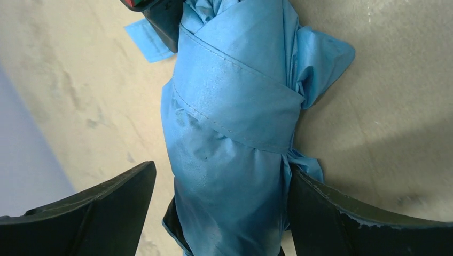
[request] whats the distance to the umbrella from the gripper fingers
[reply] 7.3 centimeters
